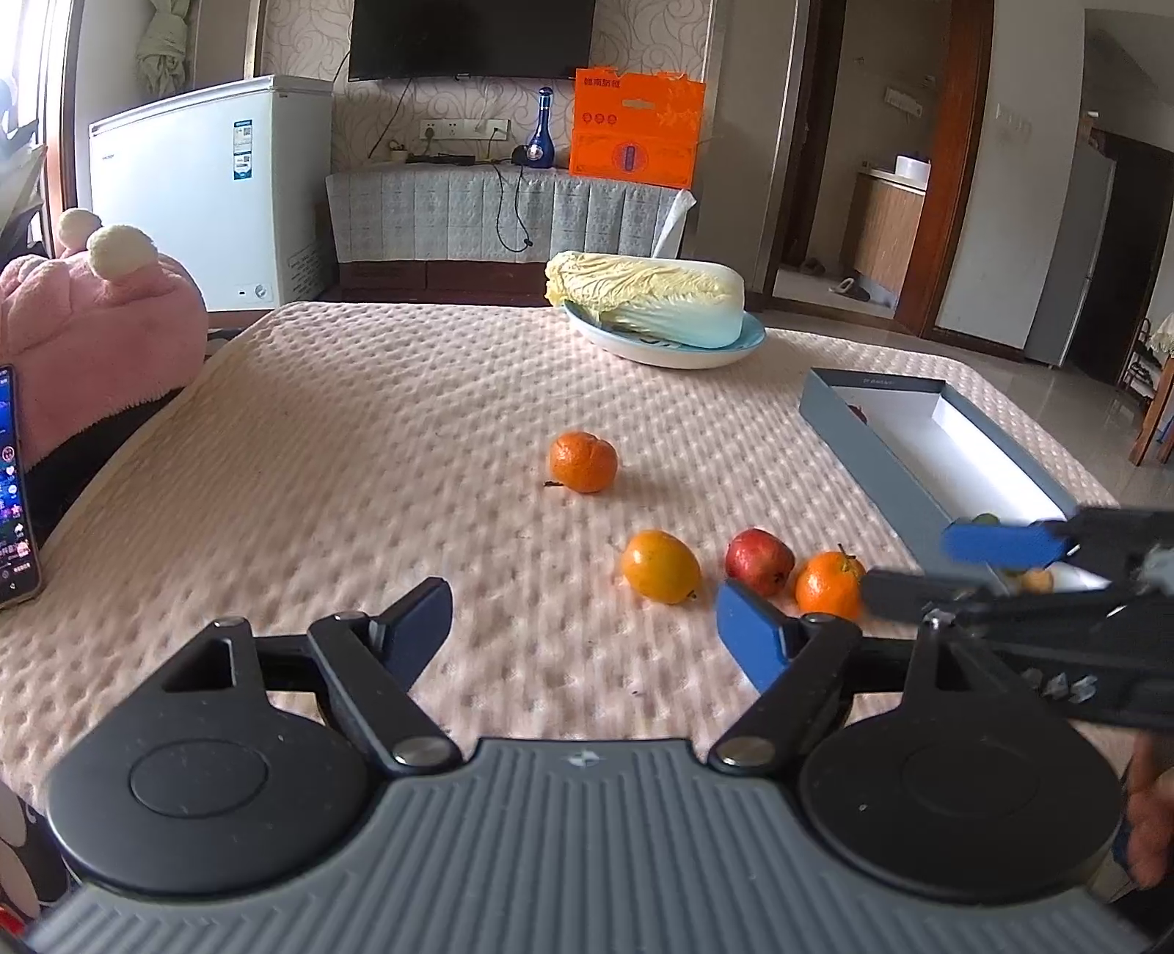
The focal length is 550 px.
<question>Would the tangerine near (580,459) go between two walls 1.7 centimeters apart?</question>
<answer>No.</answer>
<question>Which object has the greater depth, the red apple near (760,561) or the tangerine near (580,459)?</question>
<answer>The tangerine.</answer>
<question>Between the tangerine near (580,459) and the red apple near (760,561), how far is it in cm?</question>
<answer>11.8 centimeters.</answer>
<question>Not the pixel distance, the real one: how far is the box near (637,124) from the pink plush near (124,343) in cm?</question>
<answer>164.7 centimeters.</answer>
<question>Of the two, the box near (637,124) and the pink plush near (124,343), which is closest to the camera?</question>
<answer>The pink plush.</answer>
